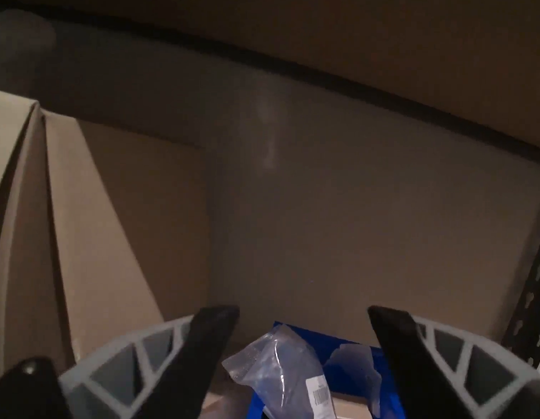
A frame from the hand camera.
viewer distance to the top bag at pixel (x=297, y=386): 0.194 meters
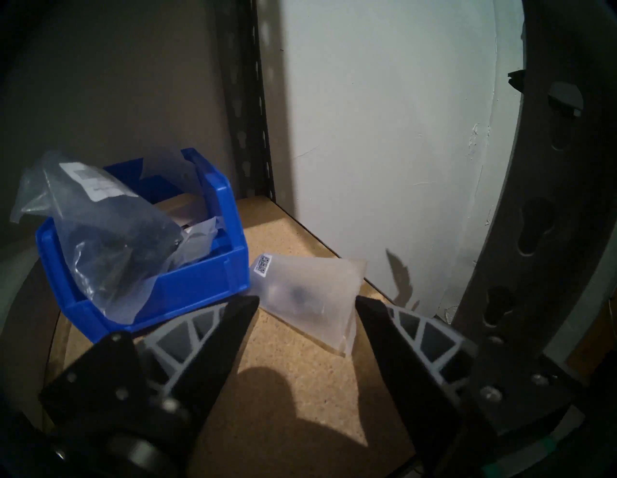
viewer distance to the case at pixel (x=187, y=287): 0.126 meters
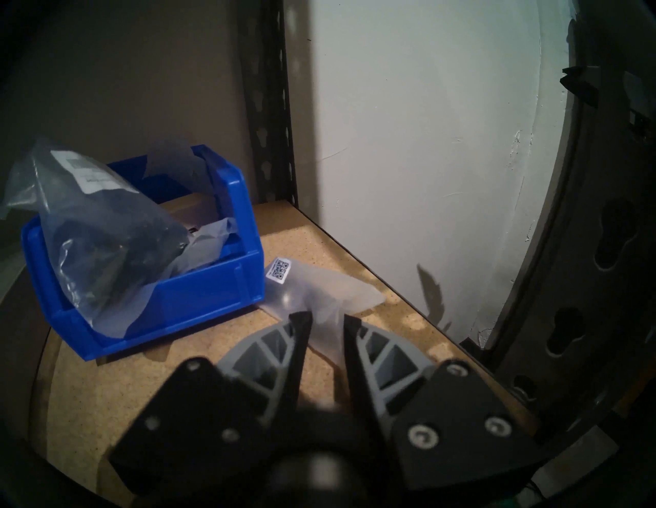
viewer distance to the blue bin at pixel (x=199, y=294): 0.113 meters
